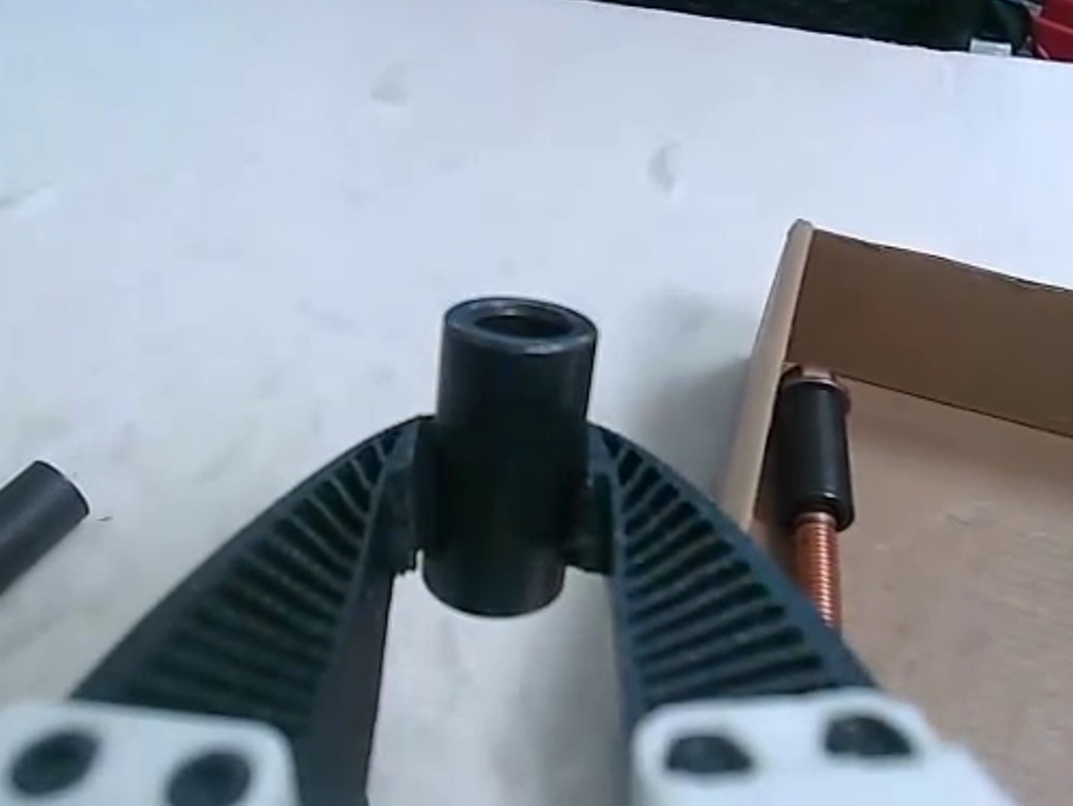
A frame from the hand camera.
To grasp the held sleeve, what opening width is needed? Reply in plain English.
The held sleeve is approximately 2.2 cm in width.
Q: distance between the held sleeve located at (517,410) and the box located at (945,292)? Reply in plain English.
Measured in 3D, the distance from the held sleeve to the box is 17.1 cm.
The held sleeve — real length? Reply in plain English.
The estimated length of the held sleeve is 4.2 cm.
